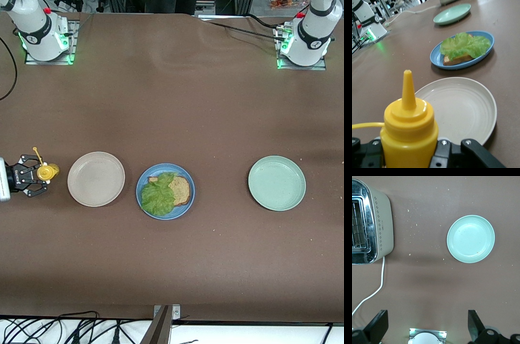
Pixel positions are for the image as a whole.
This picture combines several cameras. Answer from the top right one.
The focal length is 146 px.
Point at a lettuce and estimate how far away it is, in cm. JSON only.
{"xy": [465, 44], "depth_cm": 42.8}
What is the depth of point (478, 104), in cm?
28.3
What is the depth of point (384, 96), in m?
0.453
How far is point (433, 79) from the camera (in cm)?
42.0
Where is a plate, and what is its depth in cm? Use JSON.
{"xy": [435, 58], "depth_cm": 47.7}
